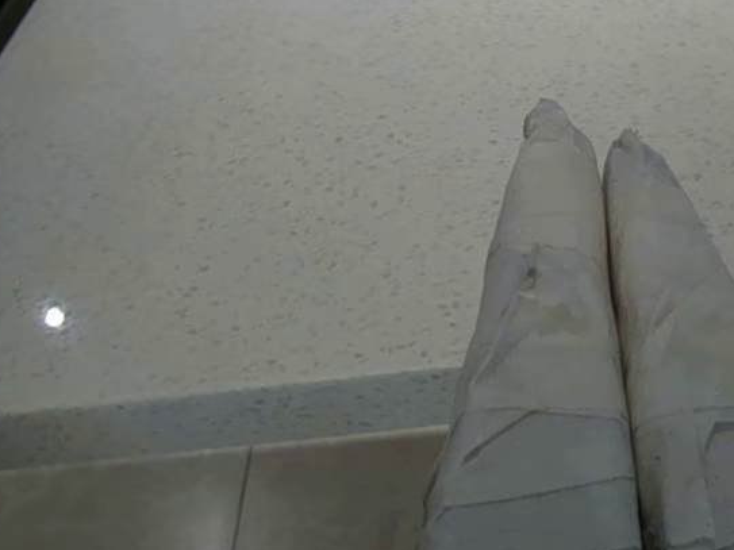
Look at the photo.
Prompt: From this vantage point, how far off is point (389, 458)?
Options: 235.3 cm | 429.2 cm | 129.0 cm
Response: 129.0 cm

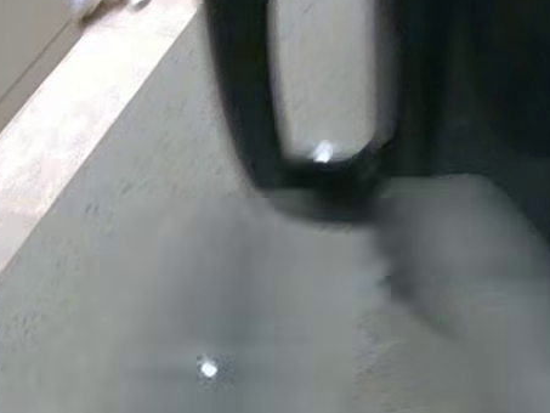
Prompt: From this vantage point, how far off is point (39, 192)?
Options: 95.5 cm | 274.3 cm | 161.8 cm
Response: 161.8 cm

